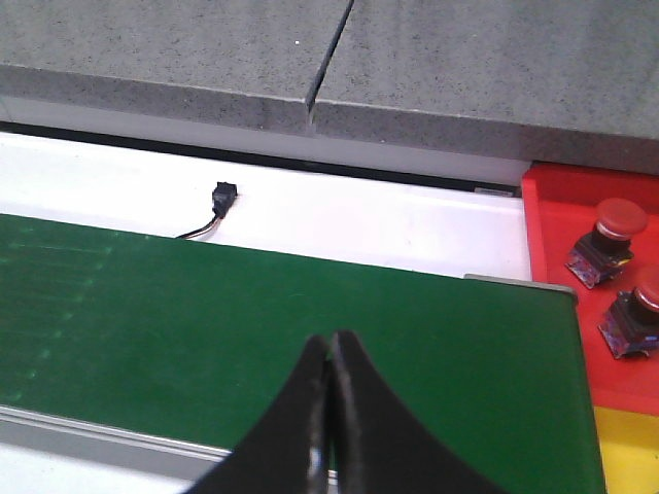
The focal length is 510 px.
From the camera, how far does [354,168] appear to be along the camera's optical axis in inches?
21.94

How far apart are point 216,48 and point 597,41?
0.42 m

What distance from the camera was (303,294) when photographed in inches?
14.13

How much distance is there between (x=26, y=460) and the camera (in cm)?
35.1

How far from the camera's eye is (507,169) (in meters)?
0.51

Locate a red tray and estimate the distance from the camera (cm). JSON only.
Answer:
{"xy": [556, 207], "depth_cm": 51.5}

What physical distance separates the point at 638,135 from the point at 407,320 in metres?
0.28

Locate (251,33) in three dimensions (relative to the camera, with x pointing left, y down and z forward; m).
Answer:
(0.084, -0.228, 0.577)

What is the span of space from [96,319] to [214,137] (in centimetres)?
27.1

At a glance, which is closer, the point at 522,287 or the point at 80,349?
the point at 80,349

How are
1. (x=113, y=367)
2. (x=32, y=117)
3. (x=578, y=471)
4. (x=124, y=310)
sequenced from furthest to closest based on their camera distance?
(x=32, y=117)
(x=124, y=310)
(x=113, y=367)
(x=578, y=471)

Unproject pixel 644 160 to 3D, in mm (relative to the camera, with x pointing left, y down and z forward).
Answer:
(-284, -67, 458)

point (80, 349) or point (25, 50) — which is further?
point (25, 50)

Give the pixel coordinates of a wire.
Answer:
[221, 198]

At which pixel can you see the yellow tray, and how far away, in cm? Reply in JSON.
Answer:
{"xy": [628, 452], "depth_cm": 35.2}

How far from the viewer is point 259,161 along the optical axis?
0.57 m

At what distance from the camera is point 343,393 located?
0.09 meters

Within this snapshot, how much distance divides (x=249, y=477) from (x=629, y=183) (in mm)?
521

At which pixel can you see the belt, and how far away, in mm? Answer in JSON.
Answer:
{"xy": [206, 309], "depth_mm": 351}

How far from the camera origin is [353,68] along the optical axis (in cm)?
52.5

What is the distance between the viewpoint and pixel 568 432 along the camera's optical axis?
0.969 feet
